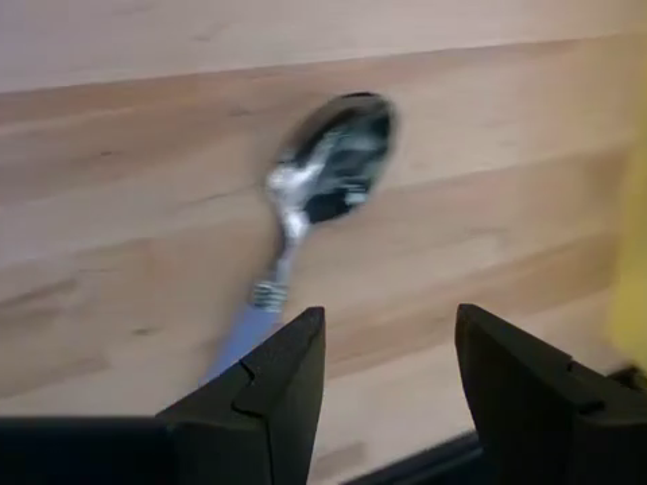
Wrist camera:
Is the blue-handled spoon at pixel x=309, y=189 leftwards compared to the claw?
Yes.
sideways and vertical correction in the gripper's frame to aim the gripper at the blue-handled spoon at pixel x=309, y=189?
Left: 2.5 centimetres, then up: 2.4 centimetres.
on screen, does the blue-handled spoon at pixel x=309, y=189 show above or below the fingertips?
Above.
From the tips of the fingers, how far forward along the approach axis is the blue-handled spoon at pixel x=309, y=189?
4.4 centimetres.
